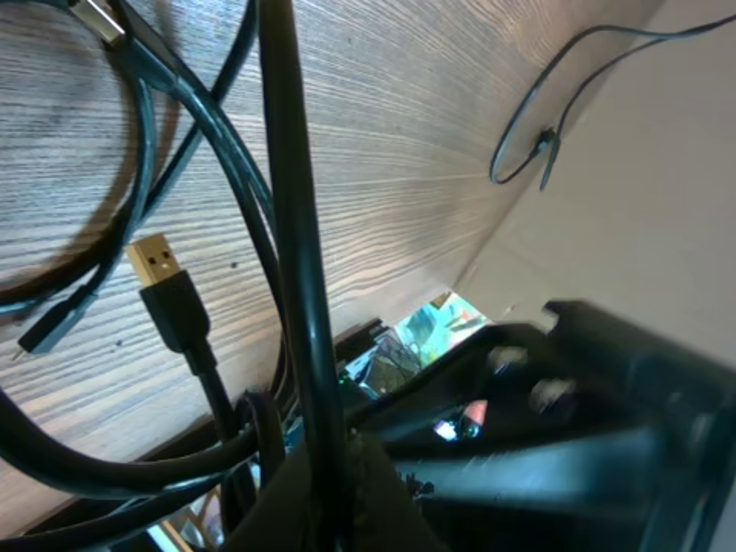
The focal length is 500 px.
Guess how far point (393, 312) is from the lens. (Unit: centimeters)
Close to 70.5 cm.
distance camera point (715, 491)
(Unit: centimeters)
Roughly 12.4 cm from the viewpoint.
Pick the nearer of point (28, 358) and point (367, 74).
Should be point (28, 358).
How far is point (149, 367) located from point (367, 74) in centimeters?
Somewhere around 19.5 cm.
